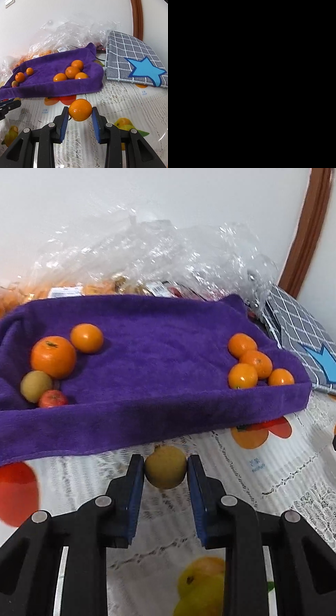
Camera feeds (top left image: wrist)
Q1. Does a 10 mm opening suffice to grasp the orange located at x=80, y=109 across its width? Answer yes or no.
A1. No.

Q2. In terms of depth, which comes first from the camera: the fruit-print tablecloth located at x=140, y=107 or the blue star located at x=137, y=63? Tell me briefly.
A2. The fruit-print tablecloth is in front.

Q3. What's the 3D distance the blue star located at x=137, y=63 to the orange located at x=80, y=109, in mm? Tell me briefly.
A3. Somewhere around 251 mm.

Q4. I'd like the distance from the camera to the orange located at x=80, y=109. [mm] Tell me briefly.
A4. About 110 mm.

